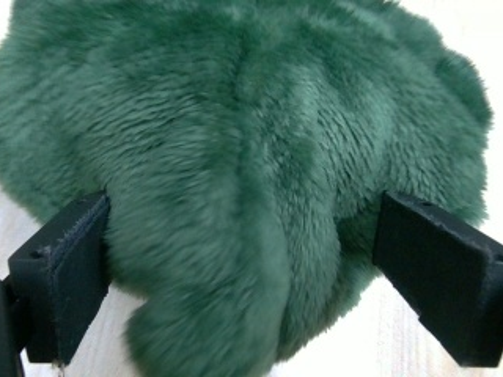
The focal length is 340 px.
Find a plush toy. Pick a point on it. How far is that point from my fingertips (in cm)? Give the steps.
Where the fingertips would meet: pixel (246, 211), depth ≈ 11.4 cm
Plush toy: pixel (238, 118), depth ≈ 7.4 cm
Ahead = object depth − fingertip depth = 7.4 − 11.4 = -4.0 cm
Right of the fingertips ≈ -0.5 cm
Down from the fingertips ≈ -2.3 cm
Distance = √(ahead² + right² + down²) = √((-4.0)² + (-0.5)² + (-2.3)²) = 4.6 cm
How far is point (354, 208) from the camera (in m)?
0.085
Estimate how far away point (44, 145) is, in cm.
8.4
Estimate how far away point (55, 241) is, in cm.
6.3
